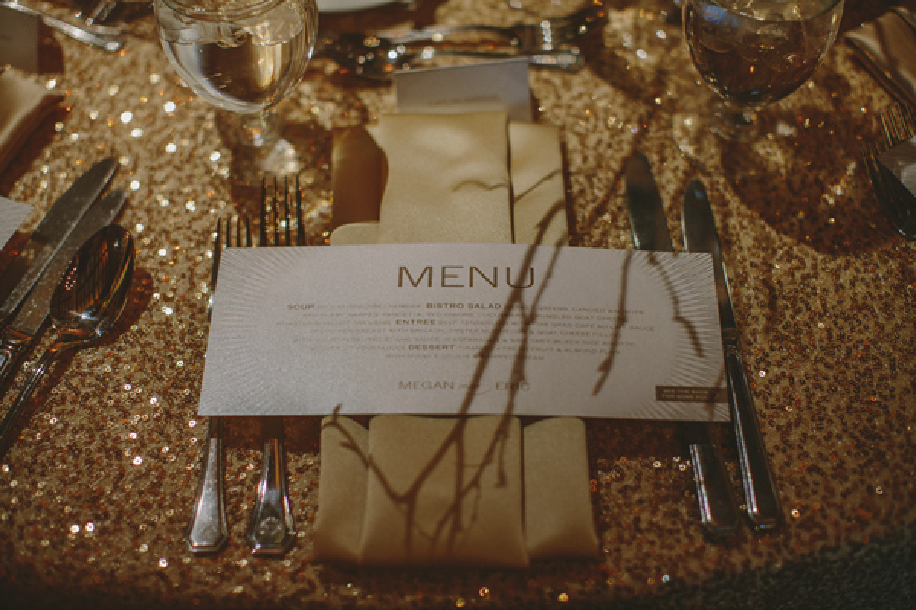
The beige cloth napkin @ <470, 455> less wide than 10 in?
Yep.
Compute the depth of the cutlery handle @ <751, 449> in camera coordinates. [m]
0.304 m.
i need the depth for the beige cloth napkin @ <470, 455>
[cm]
29.2 cm.
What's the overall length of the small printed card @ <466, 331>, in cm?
23.9 cm.
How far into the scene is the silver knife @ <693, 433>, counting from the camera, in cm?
30.4 cm.
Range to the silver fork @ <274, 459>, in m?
0.304 m.
